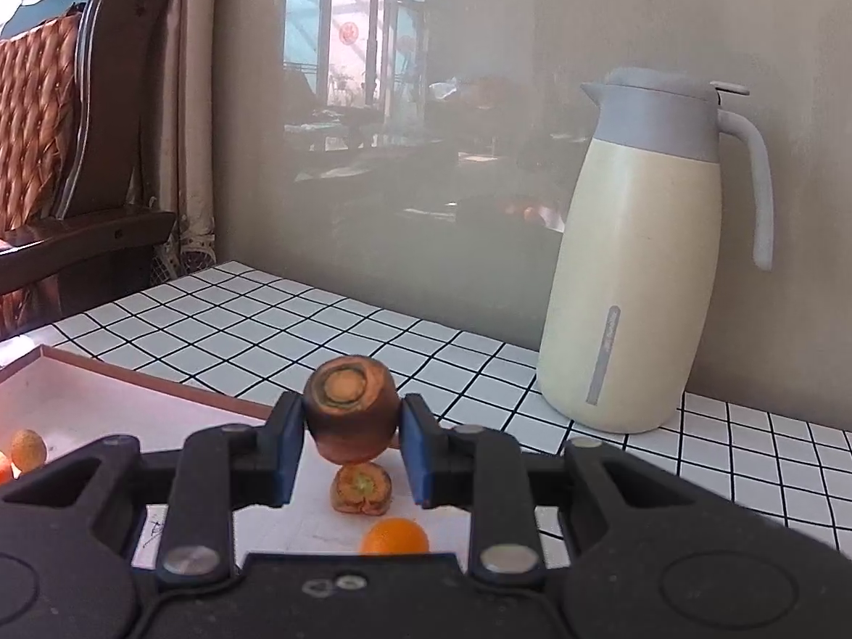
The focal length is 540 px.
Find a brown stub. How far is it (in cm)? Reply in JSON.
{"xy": [351, 395], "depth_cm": 14.0}
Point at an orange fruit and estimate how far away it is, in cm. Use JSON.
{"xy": [391, 536], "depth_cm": 24.5}
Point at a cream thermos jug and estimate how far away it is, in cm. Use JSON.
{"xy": [641, 238], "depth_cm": 33.7}
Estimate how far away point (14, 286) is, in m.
0.507
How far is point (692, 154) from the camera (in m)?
0.315
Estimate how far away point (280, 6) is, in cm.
61.7
